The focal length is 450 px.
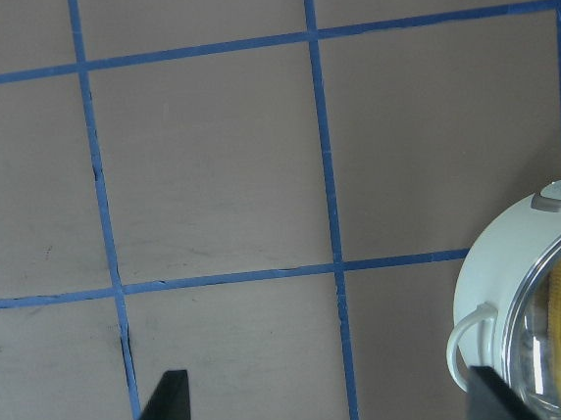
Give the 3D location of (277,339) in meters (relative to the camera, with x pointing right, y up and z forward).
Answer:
(-0.004, -0.139, 0.488)

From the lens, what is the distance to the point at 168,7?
0.46 m

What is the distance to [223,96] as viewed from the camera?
0.47 metres

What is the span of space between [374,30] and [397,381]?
14.40 inches

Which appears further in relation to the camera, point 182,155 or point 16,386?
point 16,386

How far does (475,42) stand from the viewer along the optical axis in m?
0.44

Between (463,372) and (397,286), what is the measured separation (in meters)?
0.10

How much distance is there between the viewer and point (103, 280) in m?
0.49

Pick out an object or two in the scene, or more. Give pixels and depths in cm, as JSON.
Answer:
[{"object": "pot", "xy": [493, 274], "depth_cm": 37.4}]

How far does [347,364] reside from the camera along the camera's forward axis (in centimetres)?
48.5

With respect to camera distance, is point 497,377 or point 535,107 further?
point 535,107

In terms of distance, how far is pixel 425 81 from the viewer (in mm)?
451

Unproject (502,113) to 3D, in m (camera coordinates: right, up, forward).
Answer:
(0.222, 0.097, 0.449)

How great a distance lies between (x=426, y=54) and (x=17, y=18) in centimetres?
41.9

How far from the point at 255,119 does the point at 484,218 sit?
255mm

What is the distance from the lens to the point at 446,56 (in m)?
0.45

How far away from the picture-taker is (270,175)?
18.55 inches
